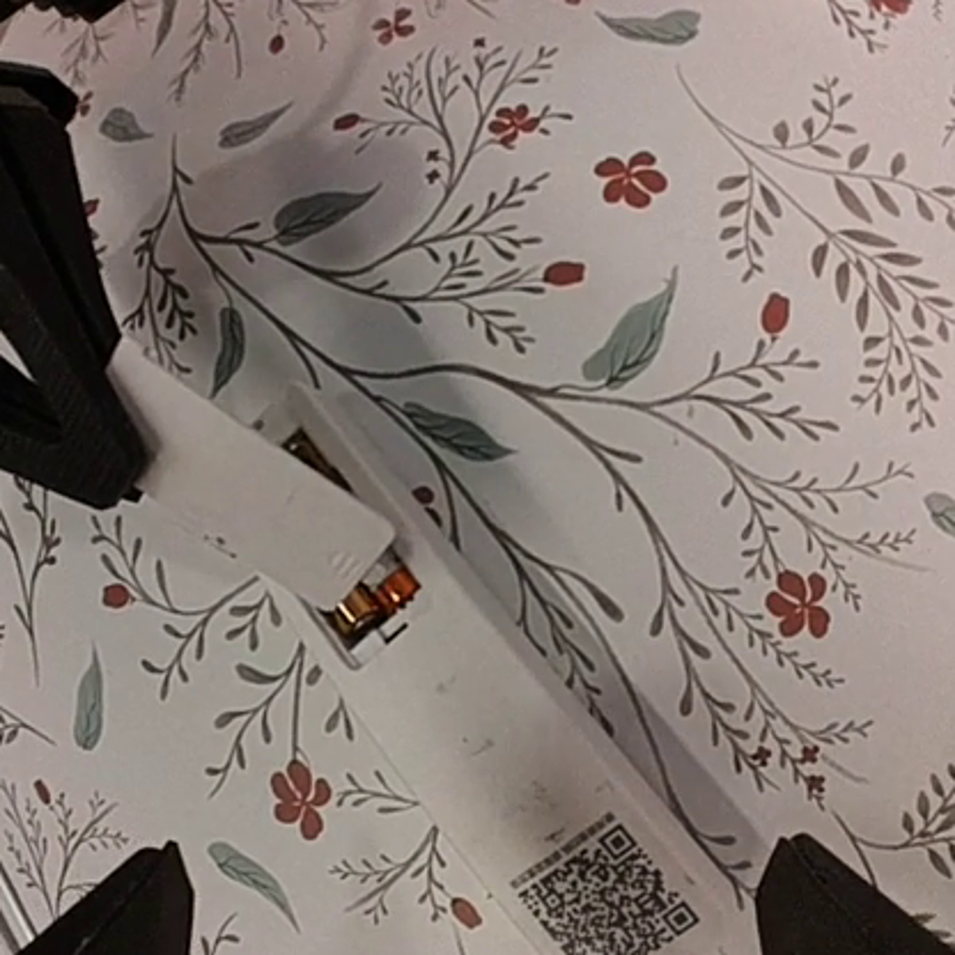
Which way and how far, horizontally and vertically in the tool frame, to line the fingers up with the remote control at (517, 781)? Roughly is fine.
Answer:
right by 1 cm and down by 2 cm
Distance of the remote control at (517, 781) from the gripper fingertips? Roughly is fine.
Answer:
5 cm
